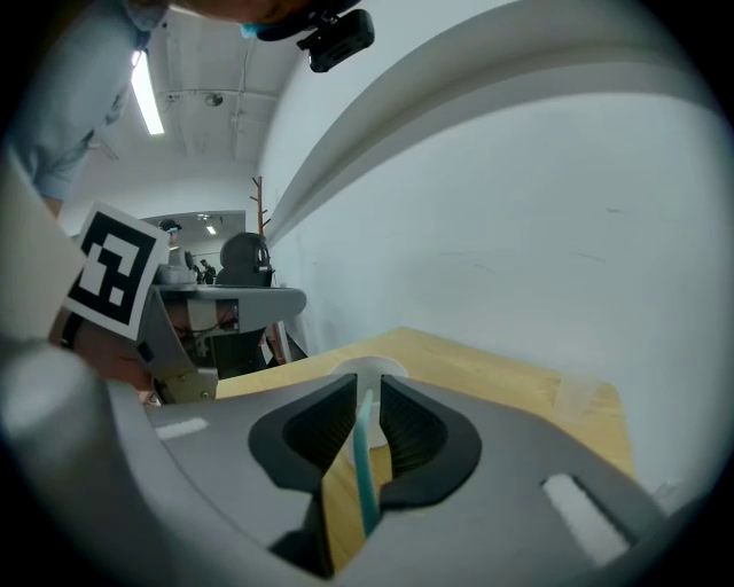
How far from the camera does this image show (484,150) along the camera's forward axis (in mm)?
283

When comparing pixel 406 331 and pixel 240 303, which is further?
pixel 406 331

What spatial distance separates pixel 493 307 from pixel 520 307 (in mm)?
59

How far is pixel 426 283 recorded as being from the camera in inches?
18.99

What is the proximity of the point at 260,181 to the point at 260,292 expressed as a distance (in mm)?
1441

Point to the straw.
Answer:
(362, 459)

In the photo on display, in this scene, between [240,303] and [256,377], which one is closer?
[240,303]

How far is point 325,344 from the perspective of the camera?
3.842 ft

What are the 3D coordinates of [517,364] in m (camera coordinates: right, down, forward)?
(0.326, 0.160, 0.291)

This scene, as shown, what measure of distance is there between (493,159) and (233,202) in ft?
11.840

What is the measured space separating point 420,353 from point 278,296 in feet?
1.223

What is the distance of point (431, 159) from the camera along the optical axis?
38.7 centimetres

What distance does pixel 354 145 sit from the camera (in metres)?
0.581

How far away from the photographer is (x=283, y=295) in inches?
5.13

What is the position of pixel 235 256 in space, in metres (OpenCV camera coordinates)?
(-0.558, -0.145, 0.619)

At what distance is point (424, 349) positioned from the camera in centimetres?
41.8

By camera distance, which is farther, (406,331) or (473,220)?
(406,331)

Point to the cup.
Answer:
(371, 370)

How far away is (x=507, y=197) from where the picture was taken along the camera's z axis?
0.280 metres
